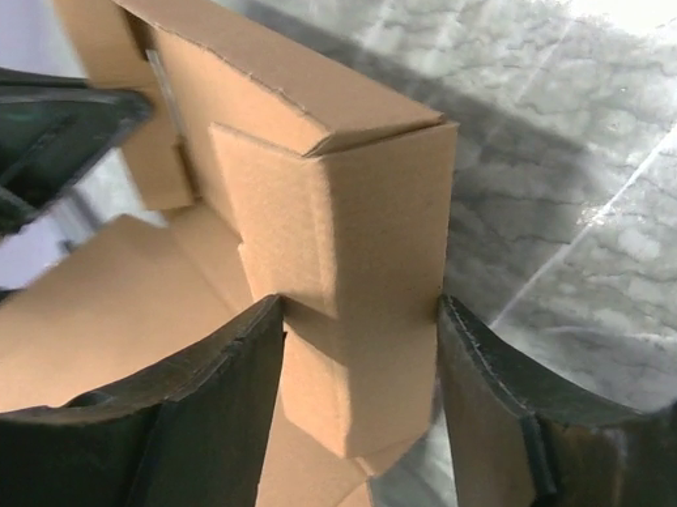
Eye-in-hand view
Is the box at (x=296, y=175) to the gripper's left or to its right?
Left, as far as I can tell.
